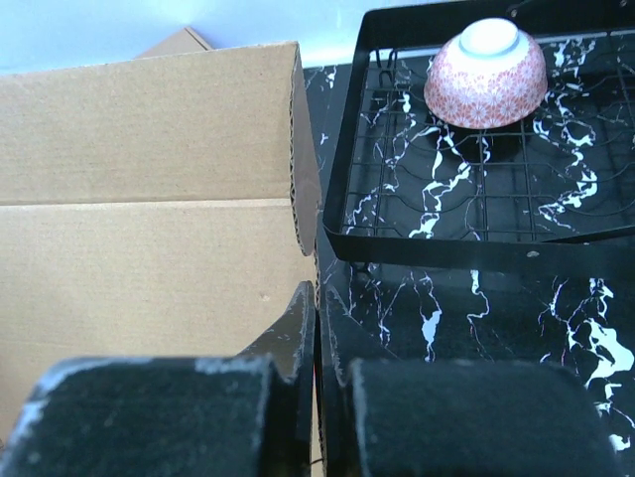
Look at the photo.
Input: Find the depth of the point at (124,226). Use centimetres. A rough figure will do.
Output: 18 cm.
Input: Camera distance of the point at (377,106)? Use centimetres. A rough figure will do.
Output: 45 cm.
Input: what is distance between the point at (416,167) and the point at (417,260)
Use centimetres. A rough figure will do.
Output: 13 cm.
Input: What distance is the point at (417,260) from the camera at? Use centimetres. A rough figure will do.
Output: 31 cm.
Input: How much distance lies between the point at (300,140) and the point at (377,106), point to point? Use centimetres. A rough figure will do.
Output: 34 cm.
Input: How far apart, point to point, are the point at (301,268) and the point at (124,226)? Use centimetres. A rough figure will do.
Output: 9 cm.
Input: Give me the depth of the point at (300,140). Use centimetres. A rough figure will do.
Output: 14 cm.
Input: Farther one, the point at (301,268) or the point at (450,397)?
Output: The point at (301,268).
